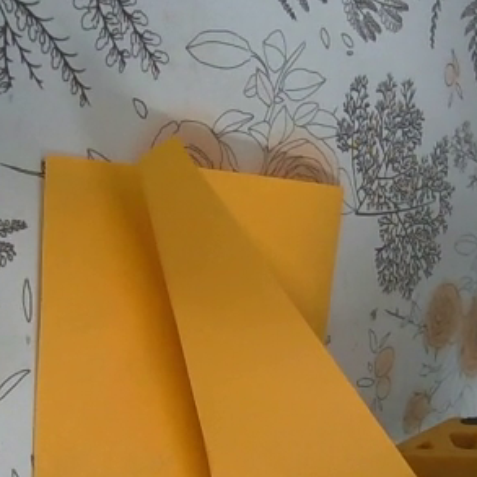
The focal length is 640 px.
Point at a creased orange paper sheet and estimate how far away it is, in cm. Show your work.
Position in the image: (215, 468)
Edges: (38, 428), (378, 428)
Size in the image = 378 - 38 = 340 px
Real size ≈ 7.8 cm
Depth = focal length · real size / size in the image = 640 · 7.8 / 340 = 14.7 cm
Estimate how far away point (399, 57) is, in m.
0.197
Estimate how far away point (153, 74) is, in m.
0.136
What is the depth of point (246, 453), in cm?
15.1
